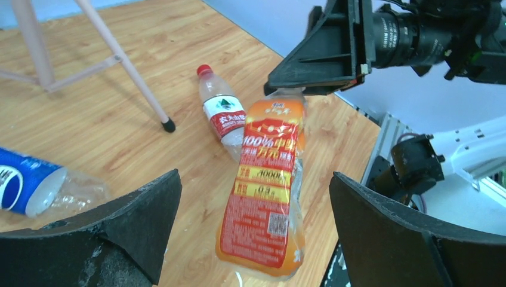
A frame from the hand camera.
The red-labelled bottle sits 33.5 cm from the gripper's fingertips.
In this image, the red cap sits on the gripper's left.
In the gripper's forward direction, the gap from the tips to the red cap measures 36.8 cm.
